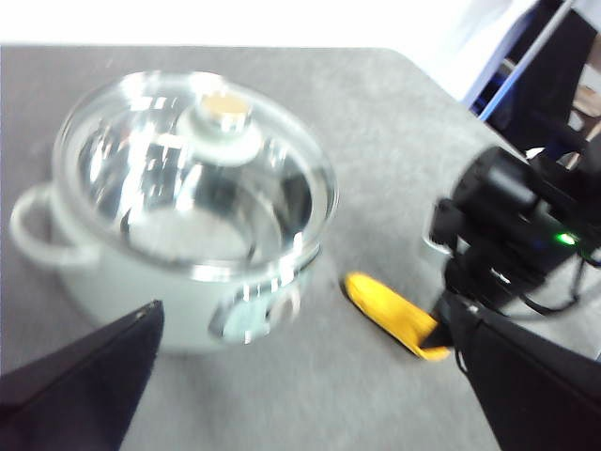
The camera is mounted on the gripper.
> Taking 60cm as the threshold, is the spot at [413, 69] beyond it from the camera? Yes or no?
yes
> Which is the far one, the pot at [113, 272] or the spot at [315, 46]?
the spot at [315, 46]
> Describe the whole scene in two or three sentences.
A pale, light-colored pot with a transparent lid and a round knob stands on a gray tabletop. To its right lies a yellow, elongated object, next to a black robotic device with cables and a small green light. Dark, blurry gripper fingers show at the lower left and lower right edges of the view.
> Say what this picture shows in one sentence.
A pale pot with a clear lid sits on a gray surface beside a yellow, elongated object, with a black robotic gripper reaching in from the right.
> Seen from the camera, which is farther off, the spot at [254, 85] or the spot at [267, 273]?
the spot at [254, 85]
